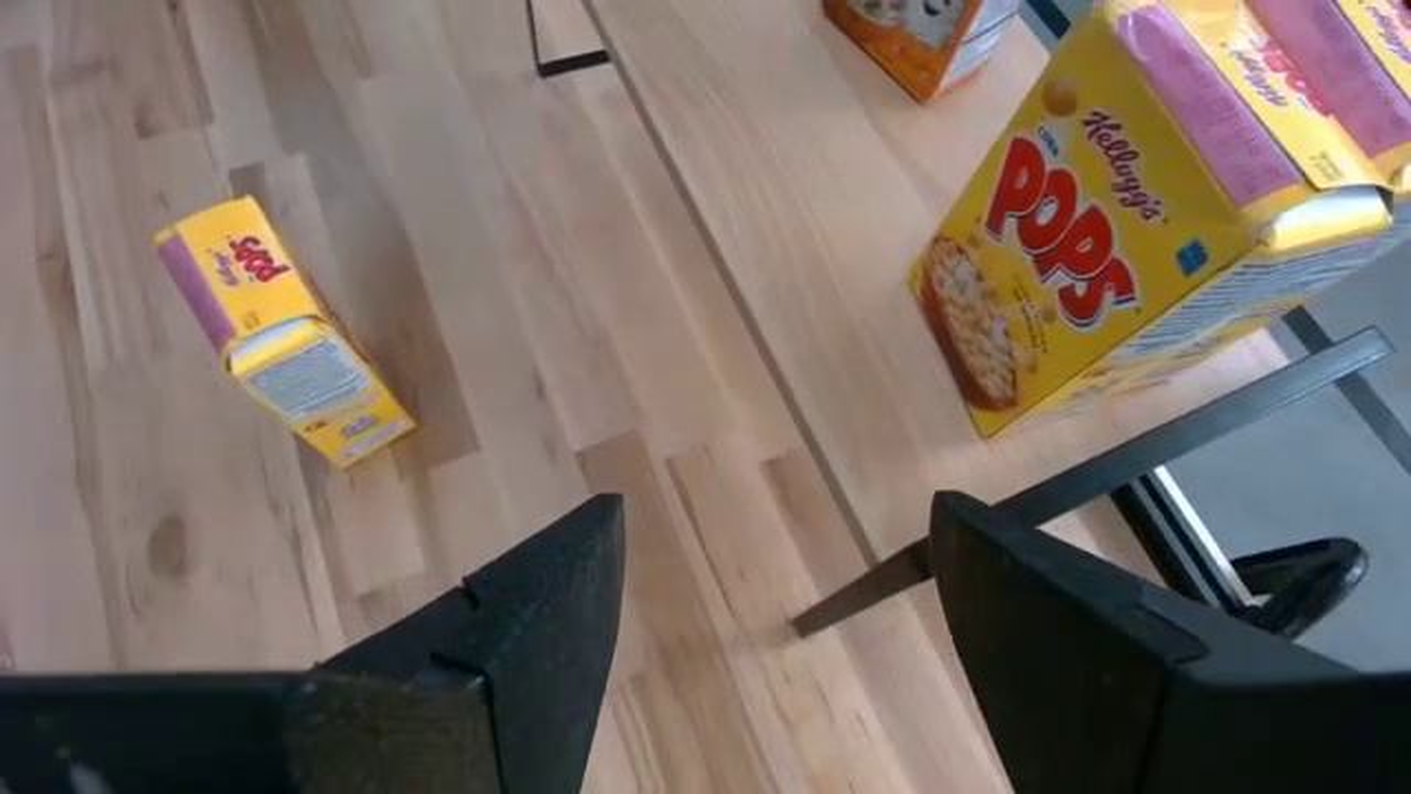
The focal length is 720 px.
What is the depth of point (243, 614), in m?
0.340
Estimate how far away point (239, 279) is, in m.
0.269
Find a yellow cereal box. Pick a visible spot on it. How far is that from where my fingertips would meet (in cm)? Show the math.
Where the fingertips would meet: pixel (787, 519), depth ≈ 10.9 cm
Yellow cereal box: pixel (292, 360), depth ≈ 27.5 cm
Forward = object depth − fingertip depth = 27.5 − 10.9 = 16.6 cm
Right of the fingertips ≈ -17.6 cm
Down from the fingertips ≈ -3.3 cm
Straight-line distance = √(forward² + right² + down²) = √(16.6² + (-17.6)² + (-3.3)²) = 24.4 cm
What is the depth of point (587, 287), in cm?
43.2
